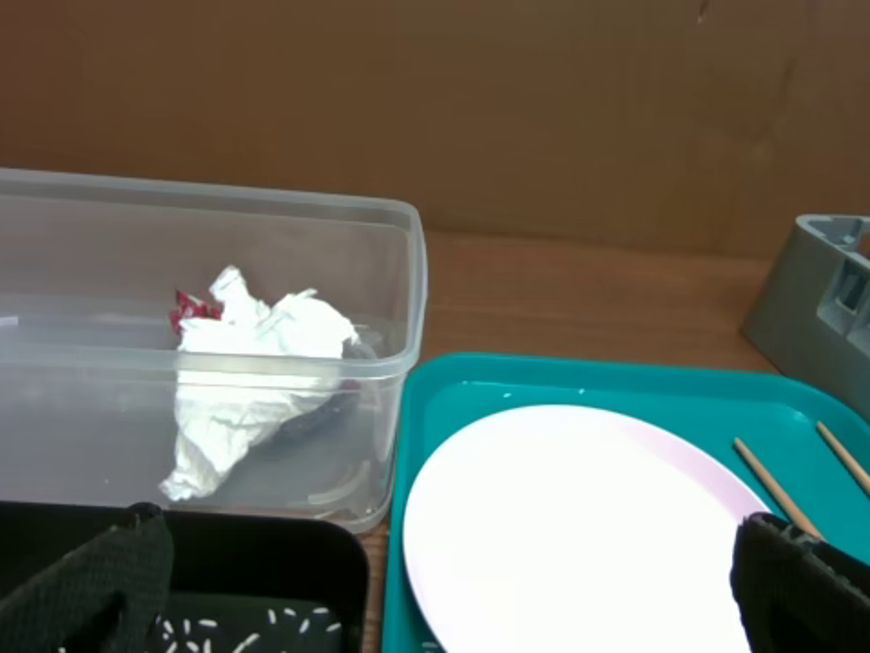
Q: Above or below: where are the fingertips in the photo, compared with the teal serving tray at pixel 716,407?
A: Below
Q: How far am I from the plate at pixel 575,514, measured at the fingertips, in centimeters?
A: Roughly 22.6 cm
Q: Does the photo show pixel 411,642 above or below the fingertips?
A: Below
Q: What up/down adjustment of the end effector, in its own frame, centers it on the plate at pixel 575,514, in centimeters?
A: Down by 14.7 cm
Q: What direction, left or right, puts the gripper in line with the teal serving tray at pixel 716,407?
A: Right
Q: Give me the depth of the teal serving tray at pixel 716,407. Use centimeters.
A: Roughly 40.2 cm
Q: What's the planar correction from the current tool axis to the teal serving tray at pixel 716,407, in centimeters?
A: Right by 18.0 cm / down by 15.3 cm
